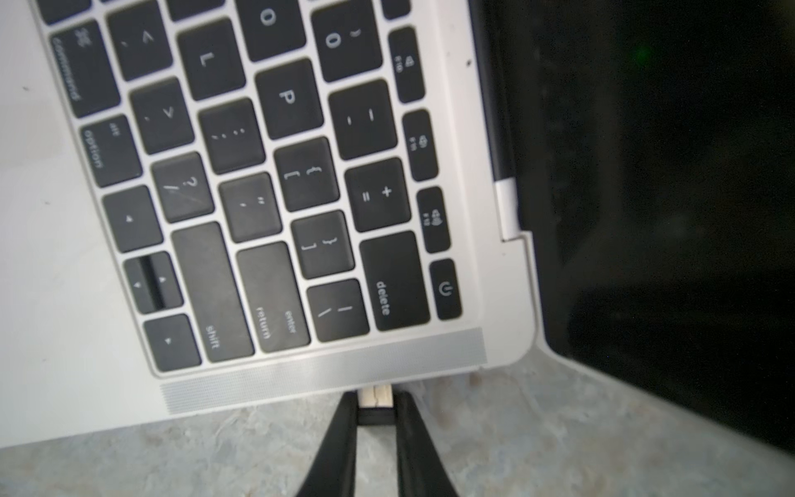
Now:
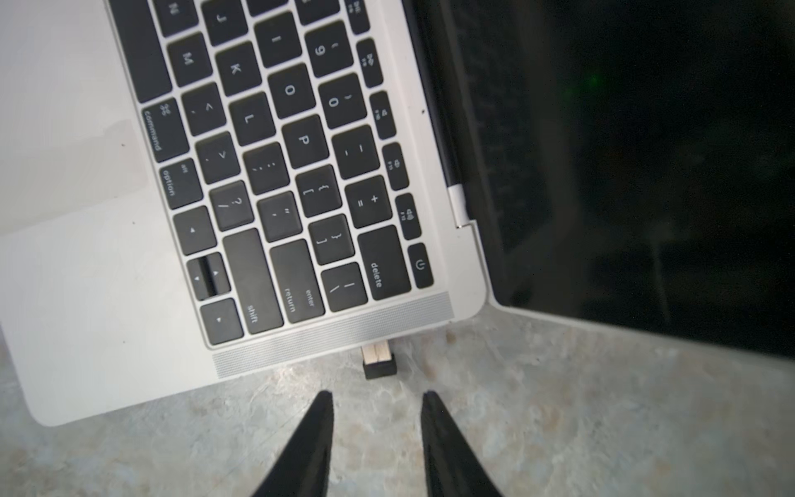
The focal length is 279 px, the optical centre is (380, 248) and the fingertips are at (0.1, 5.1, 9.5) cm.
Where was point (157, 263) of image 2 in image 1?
[83, 261]
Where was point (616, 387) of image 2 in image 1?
[685, 456]
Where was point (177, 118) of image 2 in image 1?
[102, 52]
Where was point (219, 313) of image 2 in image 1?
[168, 332]
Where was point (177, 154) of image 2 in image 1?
[104, 107]
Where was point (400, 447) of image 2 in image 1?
out of view
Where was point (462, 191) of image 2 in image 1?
[514, 189]
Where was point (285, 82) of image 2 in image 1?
[261, 3]
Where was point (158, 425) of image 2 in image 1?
[104, 451]
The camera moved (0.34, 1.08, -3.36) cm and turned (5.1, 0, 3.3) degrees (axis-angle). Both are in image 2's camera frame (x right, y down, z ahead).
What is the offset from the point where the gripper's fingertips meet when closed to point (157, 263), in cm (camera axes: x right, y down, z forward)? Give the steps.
Match in image 1: (83, 261)
Lens distortion: small
Without the rotation = (83, 261) rotated by (-5.1, 0, -3.3) degrees = (82, 303)
Disparity in x = 82 - 157 = -75 px
Pixels from centre = 82 - 380 = -298 px
Depth = (focal length * move right - pixels from centre * move ahead) / disparity = (279 * 0.34 - (-298) * (-3.36)) / (-75) = (94.86 - 1001.28) / (-75) = -906.42 / (-75) = 12.1 cm
Right of the camera = (x - centre x) * depth / focal length = (157 - 380) * 12.1 / 279 = -9.7 cm
Down from the camera = (y - centre y) * depth / focal length = (263 - 248) * 12.1 / 279 = 0.7 cm
From the fingertips = (right, down, depth) - fingertips = (-9.7, 0.7, 12.1) - (0.1, 5.1, 9.5) = (-9.8, -4.4, 2.6) cm
Is that point where the fingertips would close? no
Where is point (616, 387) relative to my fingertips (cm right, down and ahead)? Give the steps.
Match in image 1: (685, 456)
Lens distortion: small
Without the rotation = (685, 456) rotated by (-5.1, 0, -3.3) degrees = (720, 478)
Disparity in x = 720 - 616 = 104 px
Pixels from centre = 720 - 380 = 340 px
Depth = (focal length * move right - pixels from centre * move ahead) / disparity = (279 * 0.34 - 340 * (-3.36)) / 104 = (94.86 - (-1142.4)) / 104 = 1237.26 / 104 = 11.9 cm
Right of the camera: about 10.2 cm
Down from the camera: about 5.5 cm
From the fingertips = (right, down, depth) - fingertips = (10.2, 5.5, 11.9) - (0.1, 5.1, 9.5) = (10.1, 0.4, 2.4) cm
Is that point where the fingertips would close? no
